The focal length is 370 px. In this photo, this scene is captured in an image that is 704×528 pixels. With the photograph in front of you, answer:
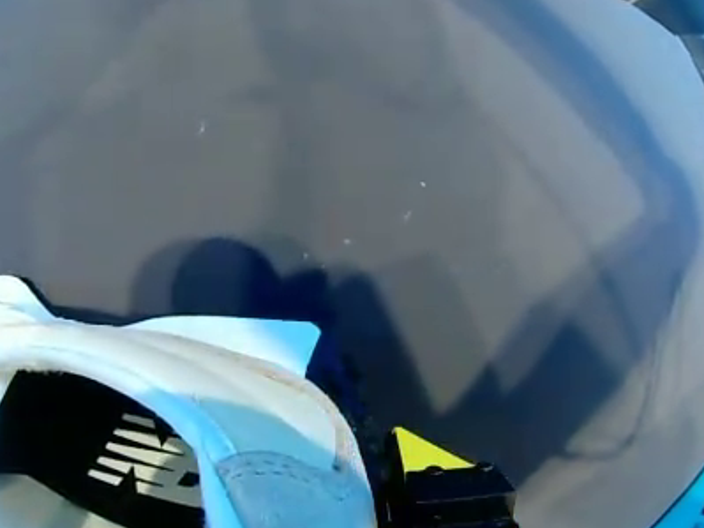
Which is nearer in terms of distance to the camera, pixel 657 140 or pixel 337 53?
pixel 337 53

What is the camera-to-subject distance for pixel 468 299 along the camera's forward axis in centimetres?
19.1

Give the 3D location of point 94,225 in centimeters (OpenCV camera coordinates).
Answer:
(-12.5, -2.1, 14.9)

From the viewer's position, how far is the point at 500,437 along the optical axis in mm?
186

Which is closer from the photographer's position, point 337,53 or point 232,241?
point 232,241

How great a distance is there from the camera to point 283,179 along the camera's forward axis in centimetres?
17.4

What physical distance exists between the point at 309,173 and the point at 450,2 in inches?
7.09

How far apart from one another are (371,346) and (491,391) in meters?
0.075

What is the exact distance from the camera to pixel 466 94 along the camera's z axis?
0.208 metres

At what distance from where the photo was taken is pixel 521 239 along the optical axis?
20.4cm

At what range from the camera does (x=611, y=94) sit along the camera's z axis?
0.840 ft

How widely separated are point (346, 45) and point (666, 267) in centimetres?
31.7

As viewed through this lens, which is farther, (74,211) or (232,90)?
(232,90)

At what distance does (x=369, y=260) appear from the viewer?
7.08 inches

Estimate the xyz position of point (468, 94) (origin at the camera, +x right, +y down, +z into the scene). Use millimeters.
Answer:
(71, -107, 208)

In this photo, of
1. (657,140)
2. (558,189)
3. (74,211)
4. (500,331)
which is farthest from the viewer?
(657,140)

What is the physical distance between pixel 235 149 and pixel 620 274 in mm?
269

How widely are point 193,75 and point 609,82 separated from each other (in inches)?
13.57

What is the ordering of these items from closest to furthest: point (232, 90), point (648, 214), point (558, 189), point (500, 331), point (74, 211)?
point (74, 211) → point (232, 90) → point (500, 331) → point (558, 189) → point (648, 214)

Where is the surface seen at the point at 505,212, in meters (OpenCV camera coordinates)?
(0.089, -0.031, 0.203)

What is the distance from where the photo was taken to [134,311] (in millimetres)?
150

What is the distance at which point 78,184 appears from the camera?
0.487 ft

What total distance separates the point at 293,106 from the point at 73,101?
12.9 centimetres
